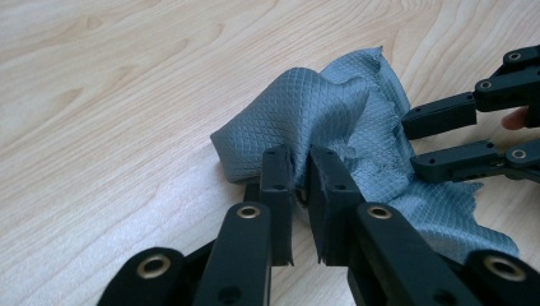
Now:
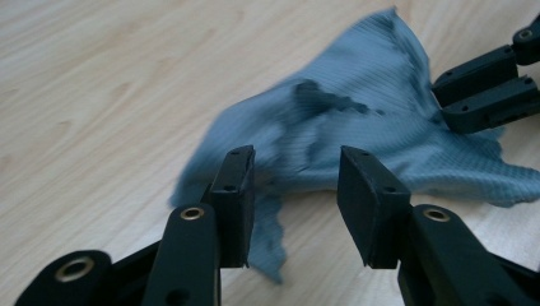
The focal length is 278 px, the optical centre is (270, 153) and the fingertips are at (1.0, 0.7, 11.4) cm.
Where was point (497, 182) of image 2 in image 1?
[478, 245]
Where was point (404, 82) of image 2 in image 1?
[388, 132]
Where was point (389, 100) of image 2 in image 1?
[373, 147]
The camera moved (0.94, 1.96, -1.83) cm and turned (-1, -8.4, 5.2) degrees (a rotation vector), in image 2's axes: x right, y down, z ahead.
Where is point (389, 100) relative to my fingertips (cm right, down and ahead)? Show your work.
In image 1: (373, 147)
Lens distortion: small
Without the rotation = (373, 147) rotated by (1, 8.4, -5.2) degrees = (421, 130)
Shift in x = 421 - 389 = 32 px
Pixels from centre = 421 - 270 = 151 px
Depth = (focal length * move right - pixels from centre * move ahead) / shift = (278 * 0.94 - 151 * (-1.83)) / 32 = (261.32 - (-276.33)) / 32 = 537.65 / 32 = 16.8 cm
Right of the camera = (x - centre x) * depth / focal length = (389 - 270) * 16.8 / 278 = 7.2 cm
Down from the camera = (y - centre y) * depth / focal length = (100 - 153) * 16.8 / 278 = -3.2 cm
From the fingertips = (right, down, depth) - fingertips = (7.2, -3.2, 16.8) - (1.0, 0.7, 11.4) = (6.2, -3.9, 5.4) cm
Between the fingers? no
